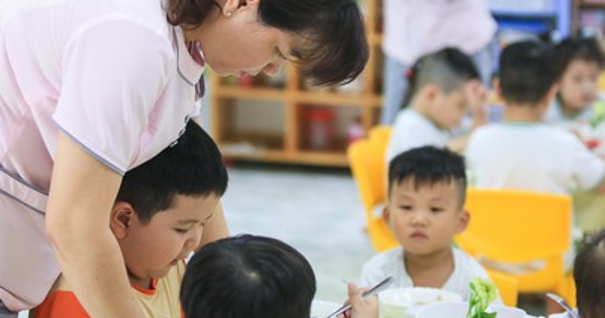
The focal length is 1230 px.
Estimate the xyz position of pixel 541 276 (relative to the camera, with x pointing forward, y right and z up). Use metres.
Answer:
(3.45, 0.67, -0.33)

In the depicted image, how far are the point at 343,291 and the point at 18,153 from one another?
288 cm

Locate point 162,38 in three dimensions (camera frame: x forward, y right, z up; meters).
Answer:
(1.55, -0.18, 0.15)

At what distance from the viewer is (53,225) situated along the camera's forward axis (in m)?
1.54

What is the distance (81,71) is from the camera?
1.51 m

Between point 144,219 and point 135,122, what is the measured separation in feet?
1.23

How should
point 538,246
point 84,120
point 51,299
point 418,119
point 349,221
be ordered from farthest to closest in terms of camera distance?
point 349,221
point 418,119
point 538,246
point 51,299
point 84,120

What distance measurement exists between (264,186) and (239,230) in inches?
44.5

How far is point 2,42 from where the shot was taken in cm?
163

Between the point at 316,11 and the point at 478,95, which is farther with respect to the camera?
the point at 478,95

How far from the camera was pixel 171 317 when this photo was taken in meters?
2.06

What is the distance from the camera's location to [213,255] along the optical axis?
64.0 inches

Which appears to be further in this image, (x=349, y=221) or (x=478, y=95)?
(x=349, y=221)

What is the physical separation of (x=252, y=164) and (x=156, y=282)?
509 centimetres

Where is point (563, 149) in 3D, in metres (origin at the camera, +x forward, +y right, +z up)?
(3.73, 0.79, 0.03)

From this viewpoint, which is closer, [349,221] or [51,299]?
[51,299]

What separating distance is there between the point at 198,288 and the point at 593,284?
0.66 m

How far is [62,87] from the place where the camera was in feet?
5.11

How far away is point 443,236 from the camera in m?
2.95

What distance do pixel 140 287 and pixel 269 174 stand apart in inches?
193

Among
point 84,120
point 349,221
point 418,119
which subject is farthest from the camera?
point 349,221

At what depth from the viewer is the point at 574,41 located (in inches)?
194

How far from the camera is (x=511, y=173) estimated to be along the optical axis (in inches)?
148
